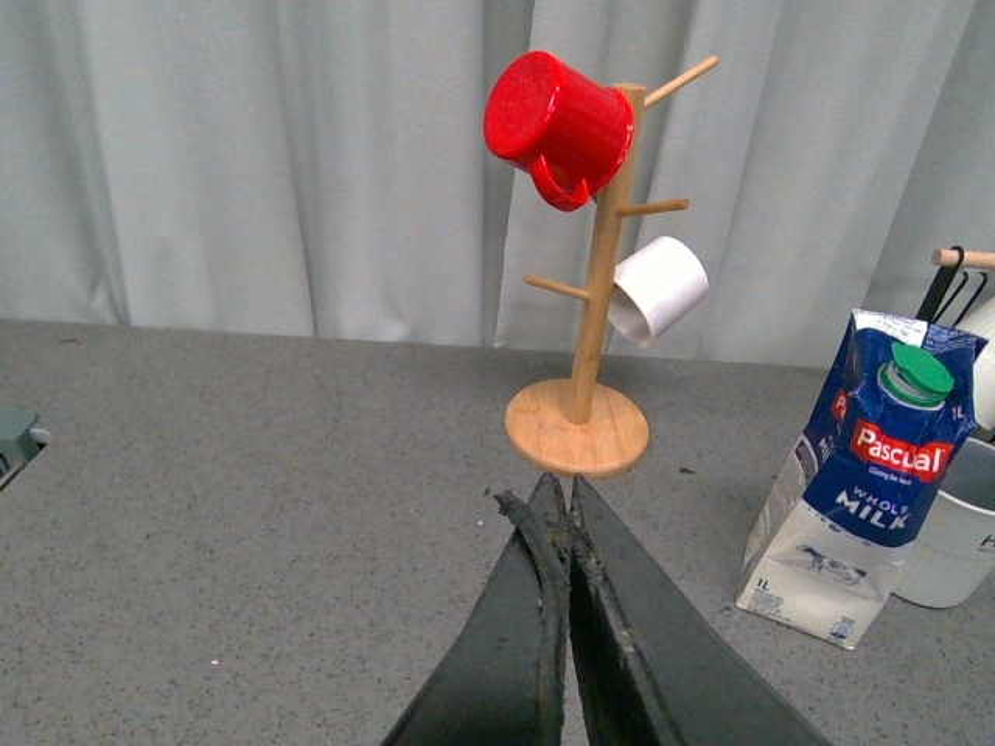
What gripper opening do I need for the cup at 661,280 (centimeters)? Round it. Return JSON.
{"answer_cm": 6}

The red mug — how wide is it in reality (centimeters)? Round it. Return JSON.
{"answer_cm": 9}

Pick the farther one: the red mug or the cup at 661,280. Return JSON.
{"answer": "cup"}

